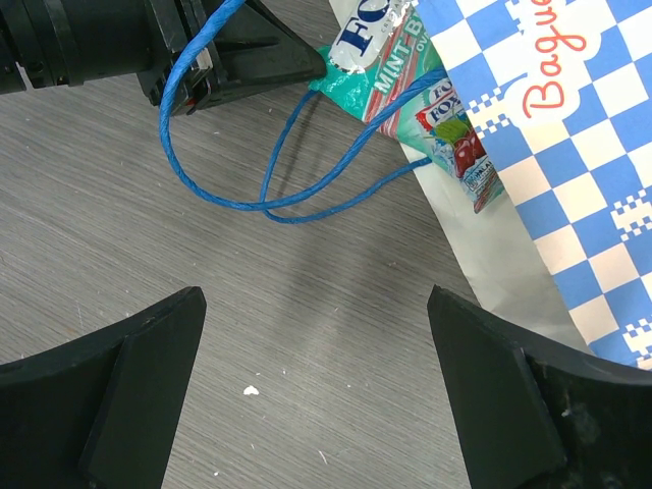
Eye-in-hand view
* **hand lateral shift for the teal snack packet at [383, 50] (m; use signs: + is left):** -0.040
* **the teal snack packet at [383, 50] forward offset from the gripper tips along the approach axis (m):** 0.162
